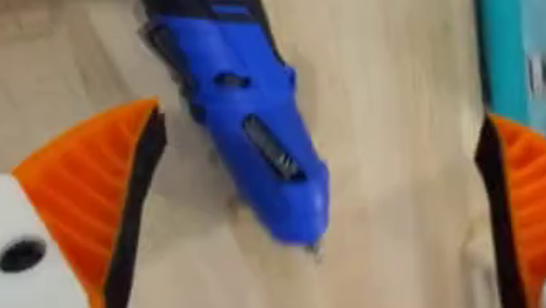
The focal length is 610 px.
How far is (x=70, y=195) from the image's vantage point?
17.3cm

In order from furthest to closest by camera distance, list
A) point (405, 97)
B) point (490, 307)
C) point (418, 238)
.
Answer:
point (490, 307) → point (418, 238) → point (405, 97)

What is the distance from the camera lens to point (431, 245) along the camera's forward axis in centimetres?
45.5

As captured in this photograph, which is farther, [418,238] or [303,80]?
[418,238]

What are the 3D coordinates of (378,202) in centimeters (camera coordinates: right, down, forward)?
(7.2, 3.2, 41.3)

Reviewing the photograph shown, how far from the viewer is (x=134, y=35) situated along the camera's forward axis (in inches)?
11.42

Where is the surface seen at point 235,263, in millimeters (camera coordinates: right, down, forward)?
(-22, 64, 367)

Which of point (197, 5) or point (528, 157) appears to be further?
point (197, 5)

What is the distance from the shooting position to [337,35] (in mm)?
350

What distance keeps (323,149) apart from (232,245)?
7.9 centimetres

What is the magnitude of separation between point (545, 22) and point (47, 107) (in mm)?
297

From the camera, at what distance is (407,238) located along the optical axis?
0.439 m

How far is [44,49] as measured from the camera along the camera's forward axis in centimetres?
27.2

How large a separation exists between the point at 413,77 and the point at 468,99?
5.9 centimetres

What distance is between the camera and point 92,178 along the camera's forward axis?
6.98 inches

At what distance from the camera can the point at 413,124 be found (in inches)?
16.01

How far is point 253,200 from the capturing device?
0.321 meters

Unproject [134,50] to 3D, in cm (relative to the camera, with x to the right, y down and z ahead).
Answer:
(-6.6, -5.0, 29.3)

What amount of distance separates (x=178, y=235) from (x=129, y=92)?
0.287 feet

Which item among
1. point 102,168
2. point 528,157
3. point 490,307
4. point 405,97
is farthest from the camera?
point 490,307

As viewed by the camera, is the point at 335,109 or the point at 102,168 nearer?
the point at 102,168

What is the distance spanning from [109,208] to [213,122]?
12.1cm
